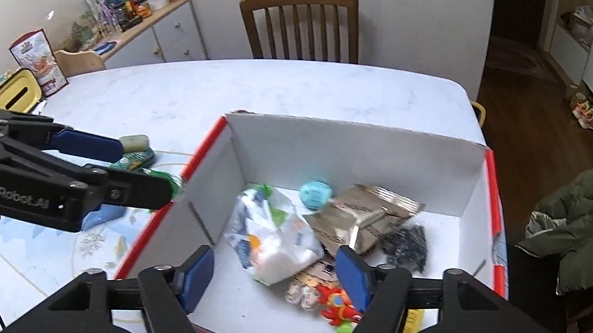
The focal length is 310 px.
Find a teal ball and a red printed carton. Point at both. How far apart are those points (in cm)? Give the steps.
Teal ball: at (316, 194), depth ≈ 33.9 cm
Red printed carton: at (38, 60), depth ≈ 71.5 cm
Offset across the image ≈ 87.4 cm
Depth offset = 71.5 - 33.9 = 37.6 cm
Distance = sqrt(offset across the image^2 + depth offset^2) = sqrt(87.4^2 + 37.6^2) = 95.1 cm
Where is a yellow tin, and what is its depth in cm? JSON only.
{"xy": [18, 93], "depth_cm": 68.1}
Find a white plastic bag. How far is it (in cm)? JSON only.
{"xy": [273, 240], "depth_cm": 25.7}
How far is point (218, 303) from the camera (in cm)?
29.3
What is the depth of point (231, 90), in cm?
56.7
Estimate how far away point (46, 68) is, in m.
0.742
